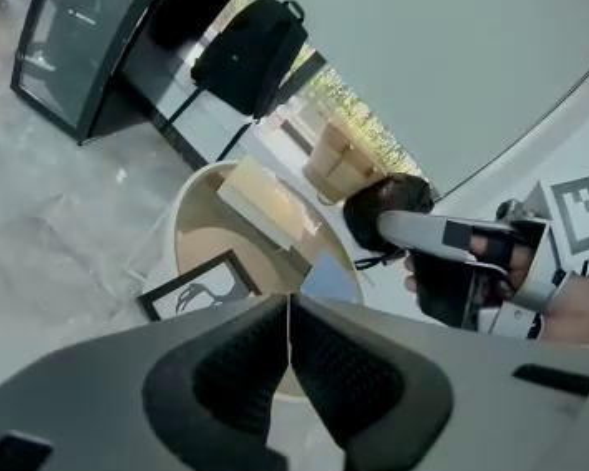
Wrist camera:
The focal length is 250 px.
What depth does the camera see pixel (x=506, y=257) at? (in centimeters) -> 15.8 centimeters
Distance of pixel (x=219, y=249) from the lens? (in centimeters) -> 83.0 centimeters
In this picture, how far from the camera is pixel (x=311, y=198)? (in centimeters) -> 111.0 centimeters
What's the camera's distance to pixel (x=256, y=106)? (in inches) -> 37.3 inches
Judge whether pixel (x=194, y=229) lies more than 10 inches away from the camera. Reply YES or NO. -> YES
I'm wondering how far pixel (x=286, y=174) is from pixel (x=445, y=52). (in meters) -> 0.921 meters
